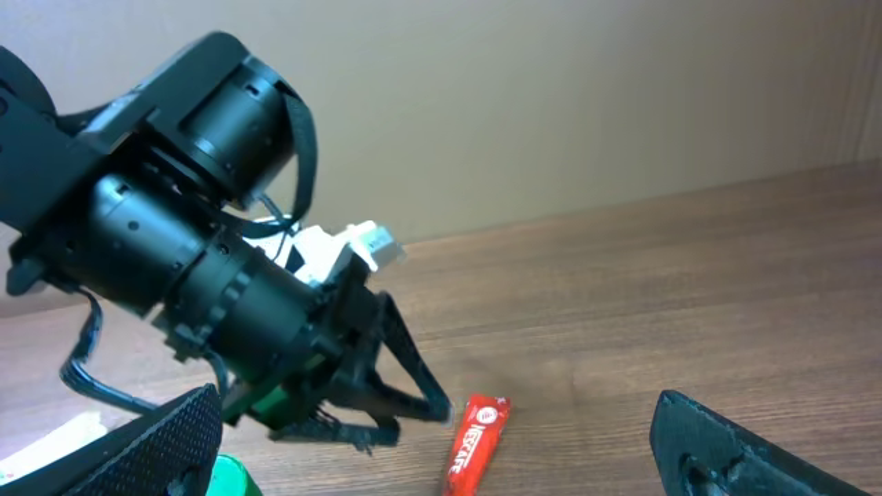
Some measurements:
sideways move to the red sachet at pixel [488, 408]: 3.7 cm to the right
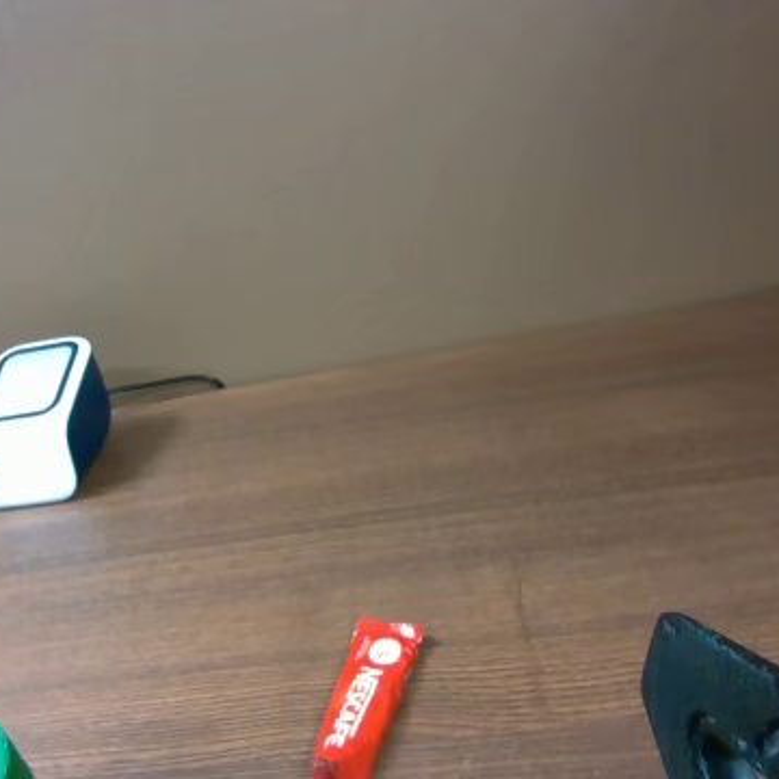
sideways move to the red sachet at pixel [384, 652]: 3.4 cm to the right
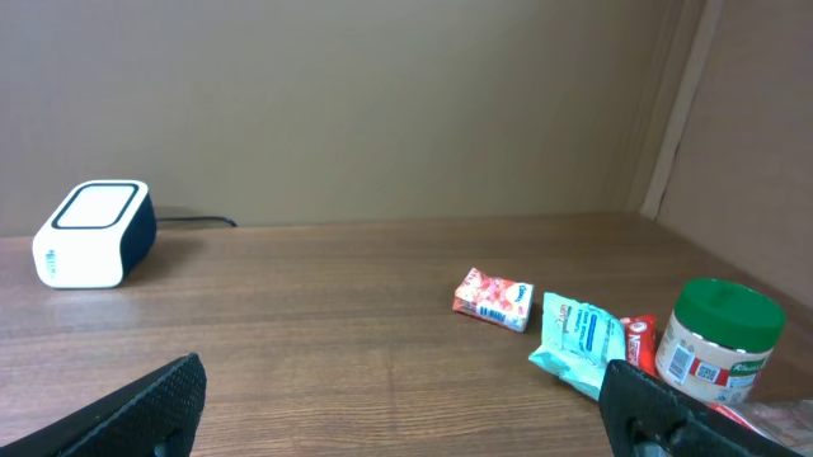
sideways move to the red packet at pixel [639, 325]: 23.4 cm to the right
